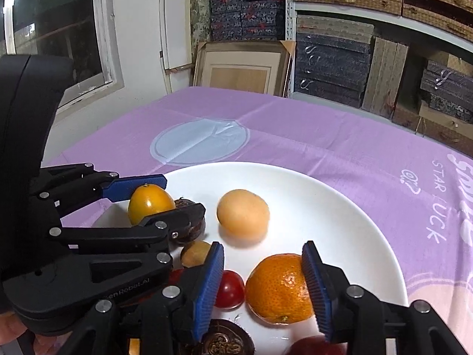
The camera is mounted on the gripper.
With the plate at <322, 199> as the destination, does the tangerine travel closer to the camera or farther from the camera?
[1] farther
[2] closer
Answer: 1
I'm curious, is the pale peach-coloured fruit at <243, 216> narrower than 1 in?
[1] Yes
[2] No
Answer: 2
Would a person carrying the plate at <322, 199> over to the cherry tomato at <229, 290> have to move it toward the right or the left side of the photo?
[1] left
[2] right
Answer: 1
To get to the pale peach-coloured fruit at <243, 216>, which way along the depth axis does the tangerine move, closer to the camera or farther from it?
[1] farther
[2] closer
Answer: 1
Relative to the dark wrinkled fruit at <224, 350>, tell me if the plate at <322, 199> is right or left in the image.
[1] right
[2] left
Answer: 1
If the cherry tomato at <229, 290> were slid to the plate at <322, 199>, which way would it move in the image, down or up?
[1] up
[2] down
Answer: 1
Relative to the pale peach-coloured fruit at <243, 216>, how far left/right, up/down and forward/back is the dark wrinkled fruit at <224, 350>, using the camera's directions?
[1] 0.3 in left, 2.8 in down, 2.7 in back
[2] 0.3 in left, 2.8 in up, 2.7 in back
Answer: 1
